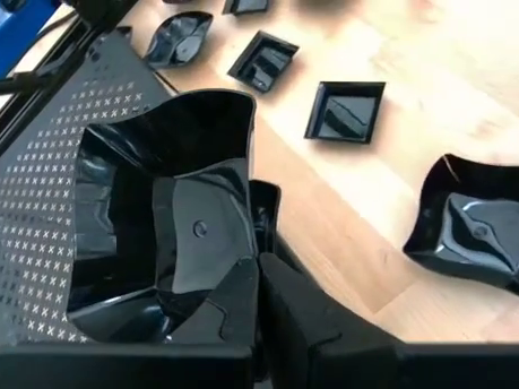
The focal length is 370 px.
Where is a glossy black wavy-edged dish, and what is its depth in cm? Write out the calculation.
Location: (491, 231)
Edges: (477, 279), (512, 166)
Size in pixels = √((512 - 477)² + (279 - 166)²) = 118 px
Real size ≈ 8.1 cm
Distance from the camera = focal length · real size / size in pixels = 370 · 8.1 / 118 = 25.4 cm
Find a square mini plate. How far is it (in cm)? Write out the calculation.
Location: (347, 101)
Edges: (313, 107), (377, 113)
Size in pixels = √((377 - 313)² + (113 - 107)²) = 64 px
Real size ≈ 5.9 cm
Distance from the camera = focal length · real size / size in pixels = 370 · 5.9 / 64 = 34.1 cm
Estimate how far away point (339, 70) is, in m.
0.369
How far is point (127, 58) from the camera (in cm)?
29.9
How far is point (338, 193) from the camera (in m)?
0.336
